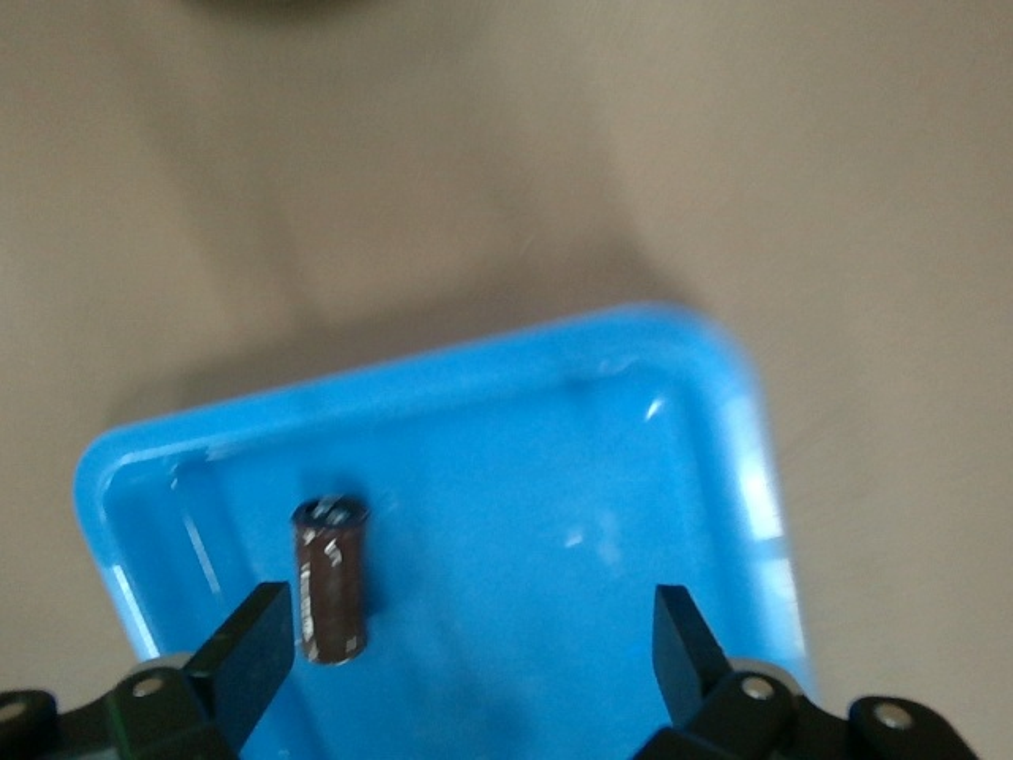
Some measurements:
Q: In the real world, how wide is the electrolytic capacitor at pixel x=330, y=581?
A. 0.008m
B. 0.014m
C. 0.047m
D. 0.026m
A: D. 0.026m
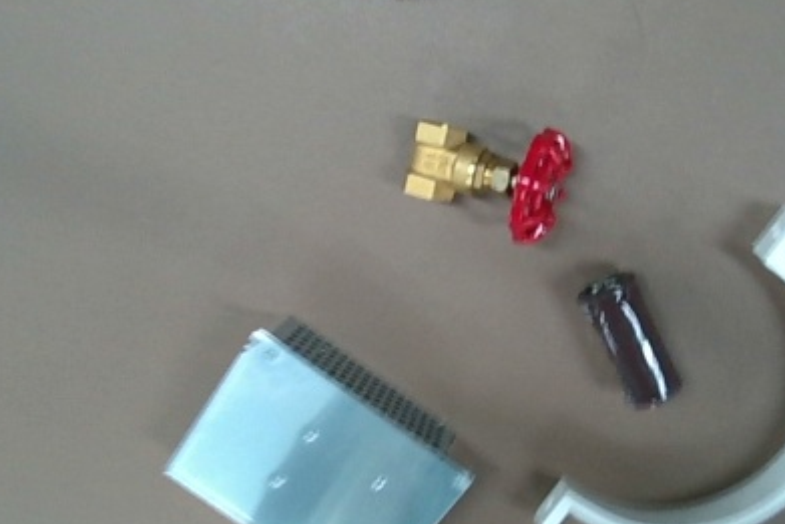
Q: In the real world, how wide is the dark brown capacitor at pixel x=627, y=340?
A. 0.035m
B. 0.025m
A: B. 0.025m
